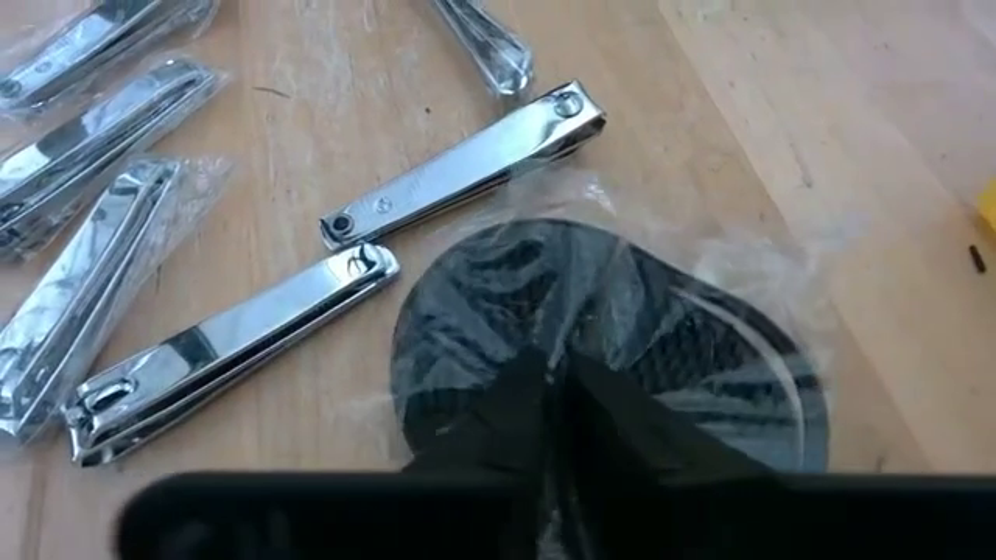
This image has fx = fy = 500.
Operator: Would a 1 inch slot accommodate the silver nail clippers widthwise? (yes/no)
Robot: yes
Operator: What's the distance to the dark round disc from the camera position?
Robot: 4.1 inches
Operator: How far is the silver nail clippers from me, looking through this camera?
Robot: 4.8 inches
